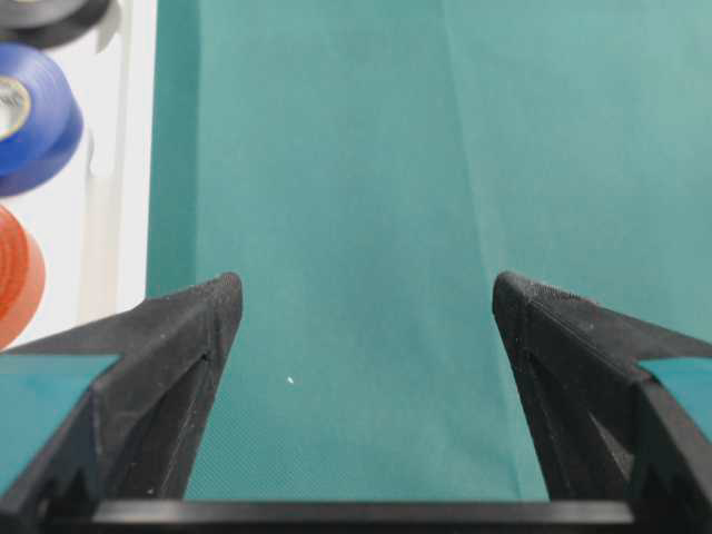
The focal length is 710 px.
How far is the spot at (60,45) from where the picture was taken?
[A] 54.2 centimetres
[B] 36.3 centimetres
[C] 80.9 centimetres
B
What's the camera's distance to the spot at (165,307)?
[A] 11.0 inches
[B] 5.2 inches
B
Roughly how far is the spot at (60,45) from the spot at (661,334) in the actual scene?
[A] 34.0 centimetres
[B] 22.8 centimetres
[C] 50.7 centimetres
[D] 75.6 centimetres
A
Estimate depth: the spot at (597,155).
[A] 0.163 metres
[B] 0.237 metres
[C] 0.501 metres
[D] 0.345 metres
D
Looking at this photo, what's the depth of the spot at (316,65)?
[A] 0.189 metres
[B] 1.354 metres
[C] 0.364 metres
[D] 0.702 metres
C
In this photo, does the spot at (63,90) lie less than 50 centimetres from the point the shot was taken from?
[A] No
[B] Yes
B
